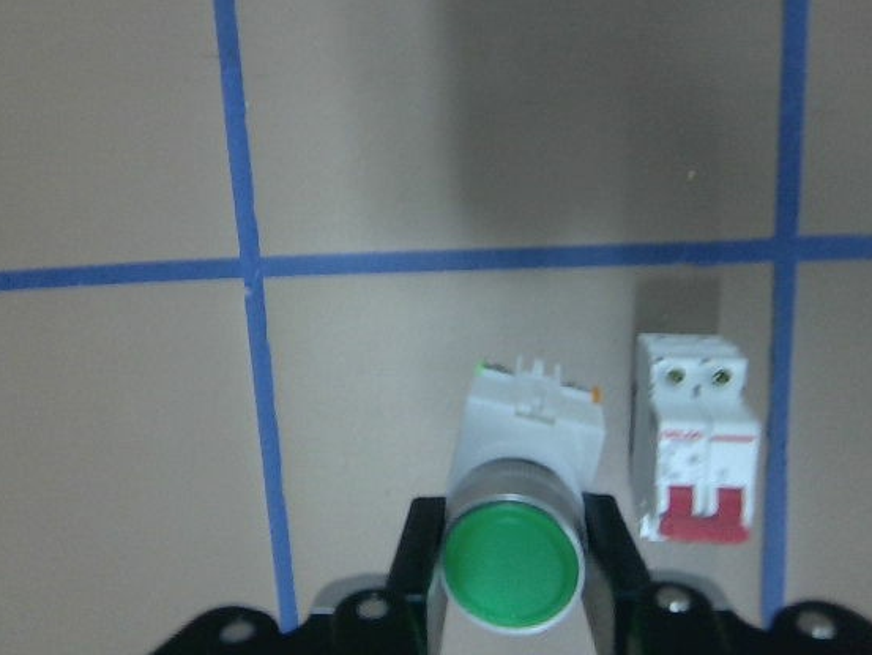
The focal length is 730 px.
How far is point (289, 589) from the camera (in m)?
0.37
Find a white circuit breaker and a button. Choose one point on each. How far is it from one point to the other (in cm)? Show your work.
White circuit breaker: pixel (700, 444), depth ≈ 26.5 cm
Button: pixel (533, 426), depth ≈ 16.5 cm
Gap across the image ≈ 7.7 cm
Depth gap = 26.5 - 16.5 = 10.0 cm
Total distance = √(gap across the image² + depth gap²) = √(7.7² + 10.0²) = 12.6 cm
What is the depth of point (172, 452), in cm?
36.2
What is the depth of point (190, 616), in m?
0.38
